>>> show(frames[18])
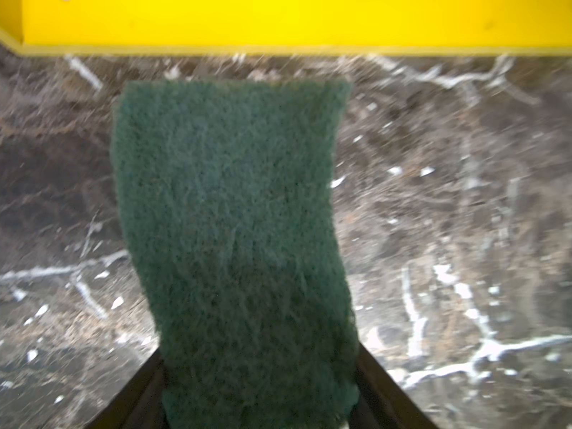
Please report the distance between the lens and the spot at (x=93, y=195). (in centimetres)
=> 17 centimetres.
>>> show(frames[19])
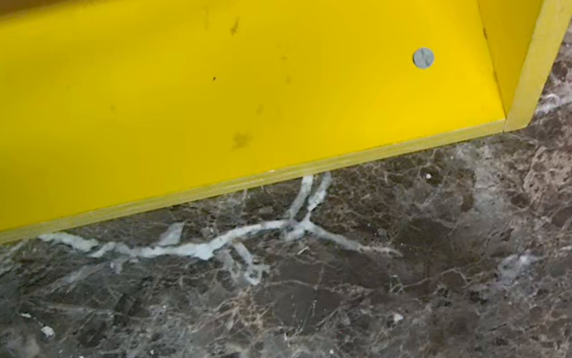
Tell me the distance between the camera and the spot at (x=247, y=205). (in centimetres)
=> 23 centimetres.
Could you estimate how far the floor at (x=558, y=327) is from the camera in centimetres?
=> 17 centimetres.
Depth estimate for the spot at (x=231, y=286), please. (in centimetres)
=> 22 centimetres.
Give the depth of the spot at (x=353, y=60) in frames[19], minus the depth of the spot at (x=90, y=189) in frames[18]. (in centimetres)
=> 6 centimetres.
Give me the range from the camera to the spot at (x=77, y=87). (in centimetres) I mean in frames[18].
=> 17 centimetres.
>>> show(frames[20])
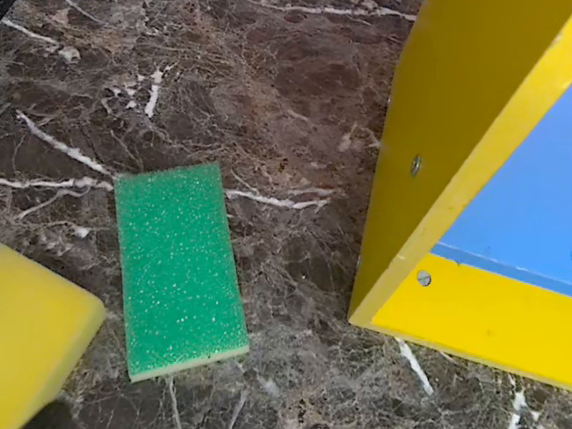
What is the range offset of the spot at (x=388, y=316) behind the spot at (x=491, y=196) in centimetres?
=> 11 centimetres.
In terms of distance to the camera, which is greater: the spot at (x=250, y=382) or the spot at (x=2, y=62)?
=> The spot at (x=2, y=62).
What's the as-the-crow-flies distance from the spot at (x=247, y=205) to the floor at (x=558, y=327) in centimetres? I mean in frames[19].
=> 15 centimetres.
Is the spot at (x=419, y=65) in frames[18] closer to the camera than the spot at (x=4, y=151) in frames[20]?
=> Yes.
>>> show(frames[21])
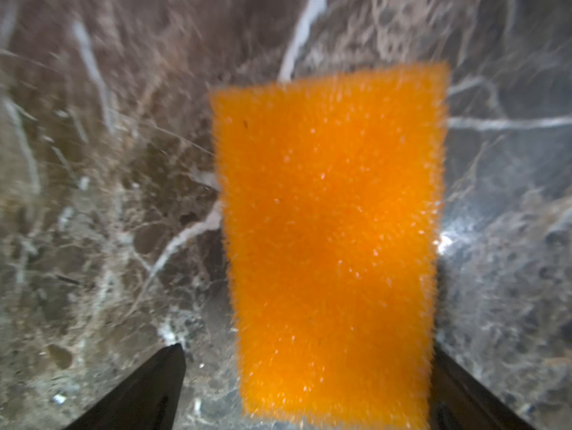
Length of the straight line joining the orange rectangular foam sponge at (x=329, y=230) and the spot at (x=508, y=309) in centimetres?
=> 8 centimetres.
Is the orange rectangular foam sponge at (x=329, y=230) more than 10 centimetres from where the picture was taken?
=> No.
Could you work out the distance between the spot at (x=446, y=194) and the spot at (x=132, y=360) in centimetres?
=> 17 centimetres.
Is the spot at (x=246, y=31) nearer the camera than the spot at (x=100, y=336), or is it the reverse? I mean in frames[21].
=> The spot at (x=246, y=31).
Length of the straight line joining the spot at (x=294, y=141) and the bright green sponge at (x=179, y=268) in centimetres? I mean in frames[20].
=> 13 centimetres.
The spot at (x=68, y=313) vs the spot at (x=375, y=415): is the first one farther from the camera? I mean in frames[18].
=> Yes.
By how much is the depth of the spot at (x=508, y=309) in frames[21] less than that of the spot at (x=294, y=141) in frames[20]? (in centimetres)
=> 36 centimetres.
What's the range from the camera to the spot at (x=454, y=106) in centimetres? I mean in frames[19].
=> 20 centimetres.
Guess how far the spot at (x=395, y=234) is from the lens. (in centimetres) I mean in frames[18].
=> 22 centimetres.
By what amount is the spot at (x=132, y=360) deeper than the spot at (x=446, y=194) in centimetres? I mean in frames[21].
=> 5 centimetres.
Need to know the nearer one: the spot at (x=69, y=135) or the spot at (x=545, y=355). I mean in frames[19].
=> The spot at (x=545, y=355).
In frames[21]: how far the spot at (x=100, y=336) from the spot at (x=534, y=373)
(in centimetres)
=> 20 centimetres.
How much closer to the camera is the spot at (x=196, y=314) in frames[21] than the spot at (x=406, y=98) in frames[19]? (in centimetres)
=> 9 centimetres.
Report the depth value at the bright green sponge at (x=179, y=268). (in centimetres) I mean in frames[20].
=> 38 centimetres.
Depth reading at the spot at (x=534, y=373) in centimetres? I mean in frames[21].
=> 9 centimetres.
